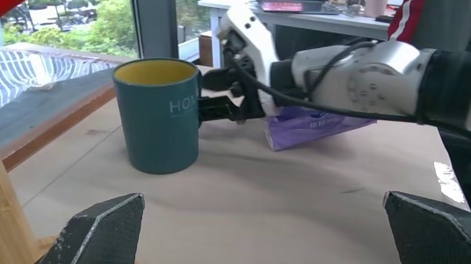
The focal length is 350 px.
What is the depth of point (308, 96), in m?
0.331
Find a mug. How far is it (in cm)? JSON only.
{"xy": [159, 112], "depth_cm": 30.5}
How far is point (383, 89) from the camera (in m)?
0.279
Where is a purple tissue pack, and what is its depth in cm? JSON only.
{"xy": [314, 124], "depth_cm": 37.1}
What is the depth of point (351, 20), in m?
1.129
